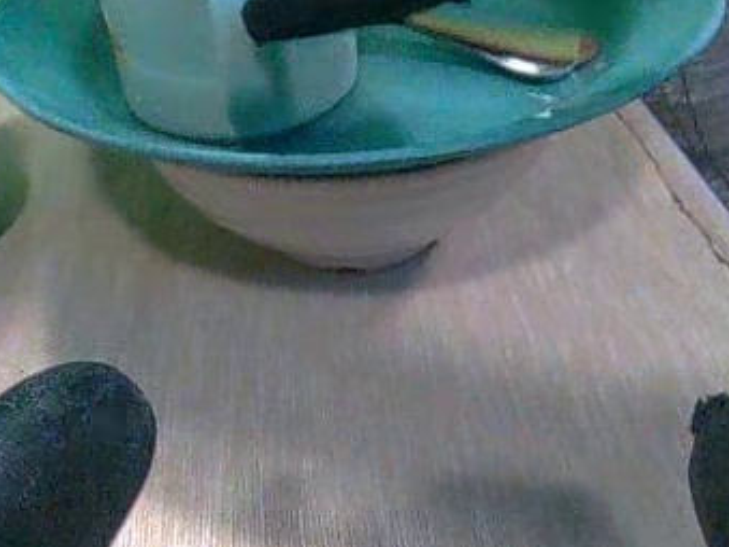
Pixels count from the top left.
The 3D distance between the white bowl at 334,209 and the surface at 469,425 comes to 6.9 centimetres.
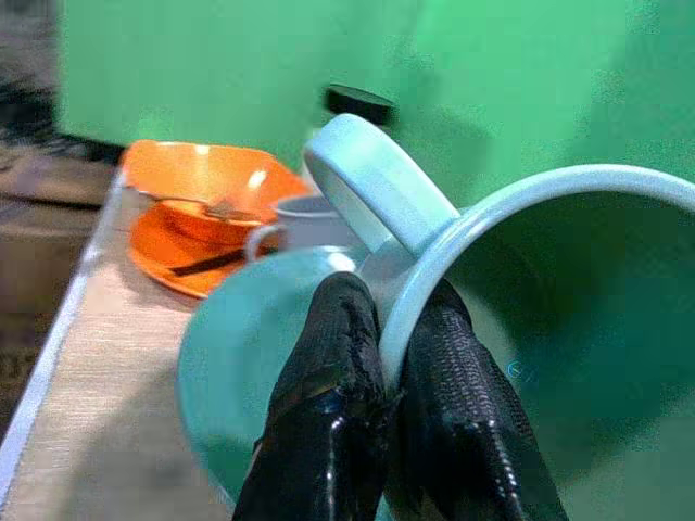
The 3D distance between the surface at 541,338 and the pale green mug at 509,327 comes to 1.0 centimetres.
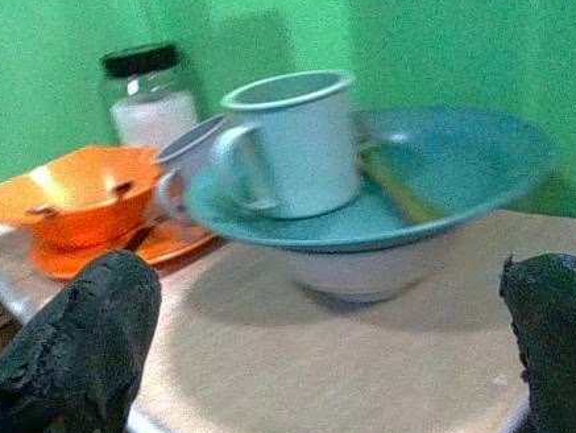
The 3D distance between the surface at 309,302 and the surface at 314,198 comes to 7.6 centimetres.
